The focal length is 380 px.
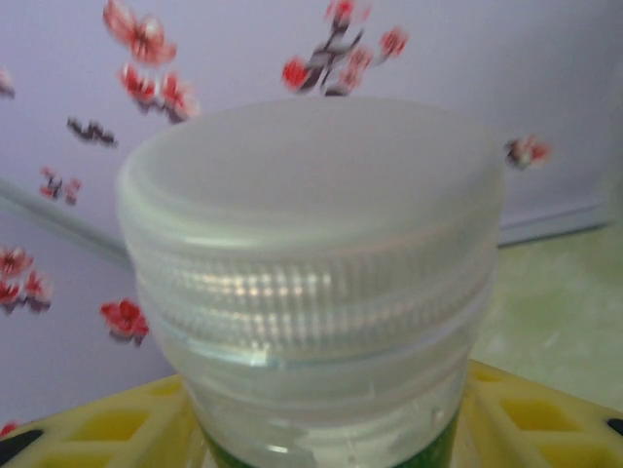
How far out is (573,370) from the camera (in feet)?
1.112

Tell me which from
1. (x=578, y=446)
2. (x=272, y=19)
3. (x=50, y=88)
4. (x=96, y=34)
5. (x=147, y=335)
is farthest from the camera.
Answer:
(x=147, y=335)

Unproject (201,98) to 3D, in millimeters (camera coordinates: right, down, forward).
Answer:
(-124, -150, 417)

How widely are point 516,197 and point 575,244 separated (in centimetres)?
7.7

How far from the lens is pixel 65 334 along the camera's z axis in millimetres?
722

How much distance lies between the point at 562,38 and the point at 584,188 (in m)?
0.182

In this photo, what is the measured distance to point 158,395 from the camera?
0.247ft

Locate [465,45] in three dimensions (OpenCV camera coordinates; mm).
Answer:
(122, -152, 303)

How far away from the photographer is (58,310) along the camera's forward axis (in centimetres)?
72.3

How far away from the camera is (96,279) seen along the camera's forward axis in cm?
78.0

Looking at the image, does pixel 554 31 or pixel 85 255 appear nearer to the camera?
pixel 554 31

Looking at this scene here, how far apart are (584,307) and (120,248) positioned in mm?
803

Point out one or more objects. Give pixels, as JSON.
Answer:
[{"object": "clear bottle", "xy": [311, 253]}]

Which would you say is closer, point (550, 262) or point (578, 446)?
point (578, 446)

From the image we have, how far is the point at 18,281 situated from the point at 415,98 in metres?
0.751

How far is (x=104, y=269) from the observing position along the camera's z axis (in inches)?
31.29

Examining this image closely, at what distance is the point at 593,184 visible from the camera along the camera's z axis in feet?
1.280

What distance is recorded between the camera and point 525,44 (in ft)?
0.956
